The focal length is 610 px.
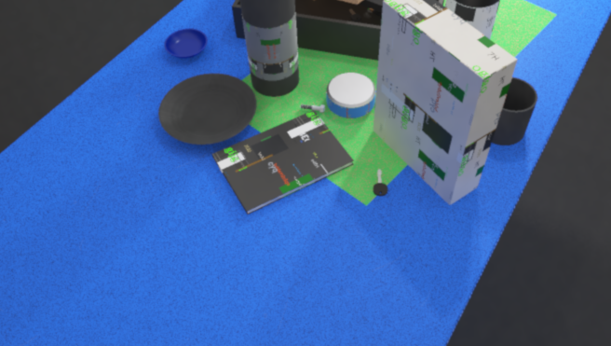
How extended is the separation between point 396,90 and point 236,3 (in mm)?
404

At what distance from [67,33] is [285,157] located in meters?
1.820

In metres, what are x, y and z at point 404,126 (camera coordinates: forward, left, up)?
(0.931, -0.153, 0.072)

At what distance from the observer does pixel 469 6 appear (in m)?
0.977

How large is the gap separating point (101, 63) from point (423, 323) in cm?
189.2

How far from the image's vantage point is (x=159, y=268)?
34.80 inches

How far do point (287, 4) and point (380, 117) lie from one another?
0.767 ft

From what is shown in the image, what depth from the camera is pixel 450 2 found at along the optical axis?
3.291 ft

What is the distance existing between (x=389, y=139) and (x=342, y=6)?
14.81 inches

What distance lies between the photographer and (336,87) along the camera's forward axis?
1.046 metres

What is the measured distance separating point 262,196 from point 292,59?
0.837 ft

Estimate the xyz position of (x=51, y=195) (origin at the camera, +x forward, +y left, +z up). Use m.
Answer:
(0.970, 0.403, -0.035)

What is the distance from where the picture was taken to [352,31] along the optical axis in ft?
3.597

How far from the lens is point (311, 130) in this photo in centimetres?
102.1

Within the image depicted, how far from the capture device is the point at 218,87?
1090mm

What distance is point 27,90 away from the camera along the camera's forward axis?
2.258 m

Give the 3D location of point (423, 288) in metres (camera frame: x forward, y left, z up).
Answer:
(0.849, -0.164, -0.161)

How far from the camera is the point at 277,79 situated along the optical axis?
105.3cm
